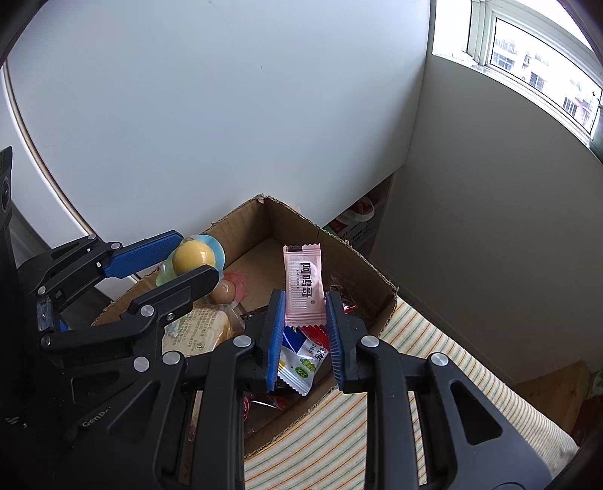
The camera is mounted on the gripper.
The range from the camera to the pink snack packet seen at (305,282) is 12.5 centimetres.
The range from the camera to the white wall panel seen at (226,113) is 18.3 centimetres.
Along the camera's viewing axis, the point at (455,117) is 37.1 centimetres out.
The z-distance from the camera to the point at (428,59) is 32.6 centimetres.
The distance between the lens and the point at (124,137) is 12.7 centimetres.
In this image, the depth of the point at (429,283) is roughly 72.4 centimetres.
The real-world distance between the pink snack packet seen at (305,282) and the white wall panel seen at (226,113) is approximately 16.7 centimetres.
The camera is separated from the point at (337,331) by 8.5 centimetres.
